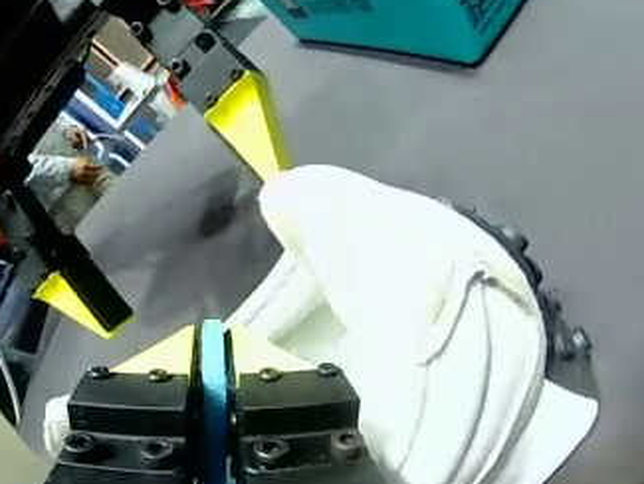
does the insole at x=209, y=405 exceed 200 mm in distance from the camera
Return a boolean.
false
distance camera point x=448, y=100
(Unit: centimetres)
26.0 cm
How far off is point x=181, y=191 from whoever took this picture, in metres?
0.511 m
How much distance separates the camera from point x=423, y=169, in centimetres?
24.2 cm
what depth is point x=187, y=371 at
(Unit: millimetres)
89 mm
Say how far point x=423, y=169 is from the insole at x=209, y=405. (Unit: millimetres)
189 mm
